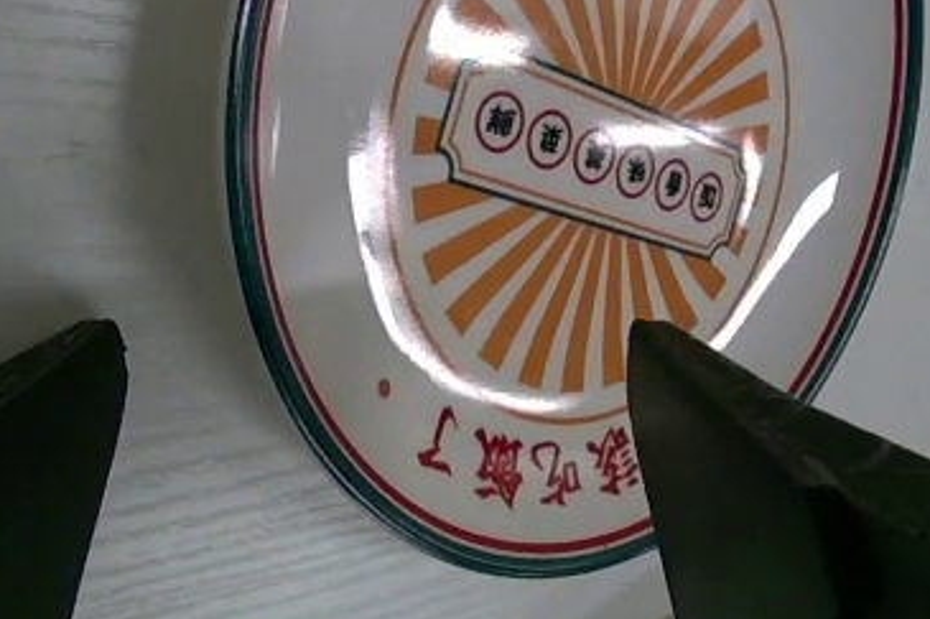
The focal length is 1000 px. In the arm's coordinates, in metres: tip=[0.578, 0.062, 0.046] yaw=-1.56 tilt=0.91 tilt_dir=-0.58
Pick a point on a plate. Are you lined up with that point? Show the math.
Plate: pixel (579, 52)
Where the gripper would land if lowered straight down: (321, 322)
Offset right in the image ~ 0.061 m
Offset up in the image ~ 0.042 m
Image right, in the arm's axes = (cos(yaw), sin(yaw)) = (cos(-1.56), sin(-1.56)) = (0.011, -1.000)
Image up, in the arm's axes = (-sin(yaw), cos(yaw)) = (1.000, 0.011)
Move = offset right * image right + offset up * image up = 0.061 * (0.011, -1.000) + 0.042 * (1.000, 0.011) = (0.043, -0.061) m
Target = tip + move = (0.578, 0.062) + (0.043, -0.061) = (0.621, 0.001) m
Distance to move = sqrt(0.043**2 + (-0.061)**2) = 0.075 m
Lined up (within 0.02 m)? 0.075 >= 0.02, so no
